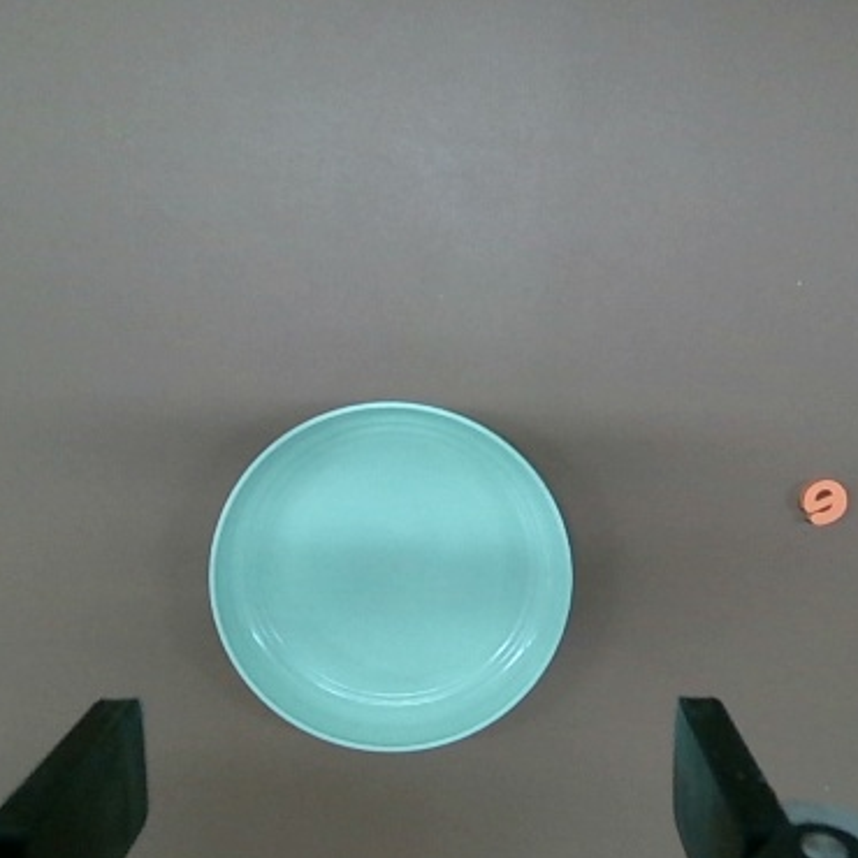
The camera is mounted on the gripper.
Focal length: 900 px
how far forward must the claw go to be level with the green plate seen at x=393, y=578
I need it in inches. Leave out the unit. 13.6
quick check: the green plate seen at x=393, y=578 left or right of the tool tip left
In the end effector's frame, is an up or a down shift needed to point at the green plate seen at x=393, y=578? down
